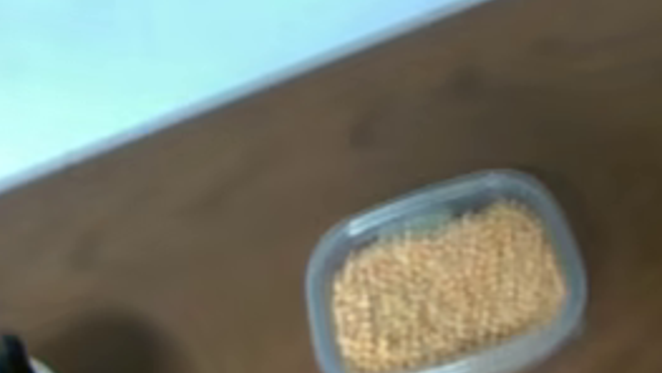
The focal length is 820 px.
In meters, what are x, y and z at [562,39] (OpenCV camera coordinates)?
(0.189, -0.119, 0.640)

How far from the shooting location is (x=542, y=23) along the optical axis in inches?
25.80

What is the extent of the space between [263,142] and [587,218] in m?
0.27

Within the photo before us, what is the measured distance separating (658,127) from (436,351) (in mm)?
237

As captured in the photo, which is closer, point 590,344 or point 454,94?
point 590,344

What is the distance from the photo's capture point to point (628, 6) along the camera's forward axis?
2.087 feet

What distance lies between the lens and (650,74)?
0.59m

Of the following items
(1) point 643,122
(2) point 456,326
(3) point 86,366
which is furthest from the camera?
(3) point 86,366

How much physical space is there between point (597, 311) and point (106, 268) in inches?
14.59

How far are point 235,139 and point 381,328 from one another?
0.25m

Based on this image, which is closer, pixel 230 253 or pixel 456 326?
pixel 456 326

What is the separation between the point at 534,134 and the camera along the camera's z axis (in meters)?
0.60

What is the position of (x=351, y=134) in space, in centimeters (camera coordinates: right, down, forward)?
(1.8, -4.2, 65.6)

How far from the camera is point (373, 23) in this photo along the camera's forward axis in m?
0.69

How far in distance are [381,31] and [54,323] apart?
0.34 metres

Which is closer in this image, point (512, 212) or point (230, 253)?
point (512, 212)

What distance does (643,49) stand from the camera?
1.996 ft

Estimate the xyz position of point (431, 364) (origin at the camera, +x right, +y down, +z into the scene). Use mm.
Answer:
(60, 102, 484)

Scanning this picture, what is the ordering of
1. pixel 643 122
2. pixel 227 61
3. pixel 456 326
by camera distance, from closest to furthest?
pixel 456 326 → pixel 643 122 → pixel 227 61

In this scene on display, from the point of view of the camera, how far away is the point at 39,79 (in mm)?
663

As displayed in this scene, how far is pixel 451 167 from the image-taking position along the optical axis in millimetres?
608

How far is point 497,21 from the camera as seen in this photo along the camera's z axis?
2.207 feet

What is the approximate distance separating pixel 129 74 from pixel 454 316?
0.34 meters
